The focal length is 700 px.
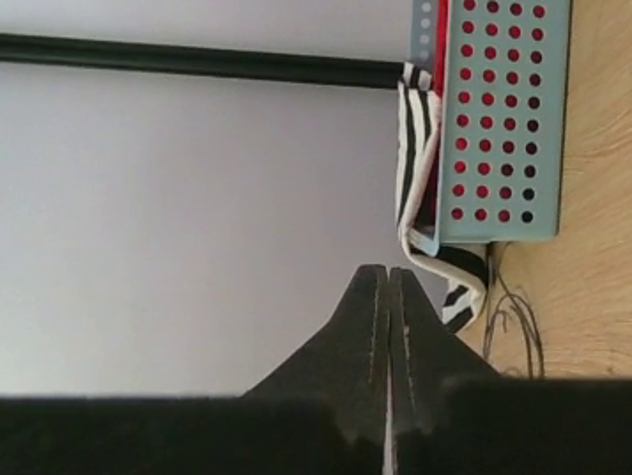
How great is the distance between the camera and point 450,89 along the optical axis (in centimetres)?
42.6

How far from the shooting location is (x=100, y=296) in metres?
0.885

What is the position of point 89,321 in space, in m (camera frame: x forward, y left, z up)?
(0.881, 0.267, -0.099)

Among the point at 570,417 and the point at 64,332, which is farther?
the point at 64,332

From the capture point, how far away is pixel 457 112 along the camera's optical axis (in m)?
0.428

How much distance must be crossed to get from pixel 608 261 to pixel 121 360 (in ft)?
2.154

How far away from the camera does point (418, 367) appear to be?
0.286 ft

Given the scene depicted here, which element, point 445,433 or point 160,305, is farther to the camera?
point 160,305

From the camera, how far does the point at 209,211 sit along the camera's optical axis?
90.0 cm

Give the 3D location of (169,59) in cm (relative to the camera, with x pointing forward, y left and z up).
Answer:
(89.0, 18.2, 22.4)

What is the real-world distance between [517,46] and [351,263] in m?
0.499

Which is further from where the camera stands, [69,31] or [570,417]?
[69,31]

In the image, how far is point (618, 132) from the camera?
1.151 feet

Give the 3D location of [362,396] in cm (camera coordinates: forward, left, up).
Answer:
(7.8, -0.5, -1.7)

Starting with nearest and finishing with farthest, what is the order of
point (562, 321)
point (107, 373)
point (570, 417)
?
1. point (570, 417)
2. point (562, 321)
3. point (107, 373)

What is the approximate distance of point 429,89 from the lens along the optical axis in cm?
58.1

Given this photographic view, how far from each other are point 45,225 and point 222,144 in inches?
9.17

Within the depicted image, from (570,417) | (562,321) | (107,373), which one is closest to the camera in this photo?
(570,417)

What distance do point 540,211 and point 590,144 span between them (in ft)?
0.210

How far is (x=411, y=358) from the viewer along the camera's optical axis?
9.0cm

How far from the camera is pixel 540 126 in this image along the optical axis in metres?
0.432

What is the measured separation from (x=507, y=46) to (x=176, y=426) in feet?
1.415

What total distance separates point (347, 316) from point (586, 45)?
35.5 centimetres
